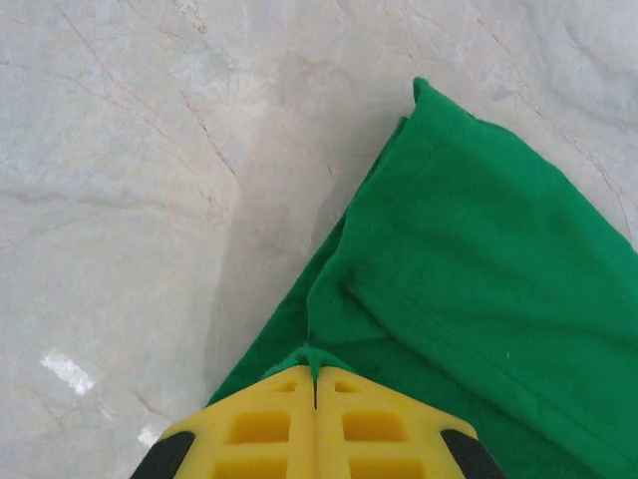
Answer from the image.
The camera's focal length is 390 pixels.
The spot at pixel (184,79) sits 6.2 in from the camera.
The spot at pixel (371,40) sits 6.7 in from the camera.
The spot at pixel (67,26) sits 5.9 in from the camera.
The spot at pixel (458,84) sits 6.9 in from the camera.
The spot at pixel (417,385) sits 6.9 in from the camera.
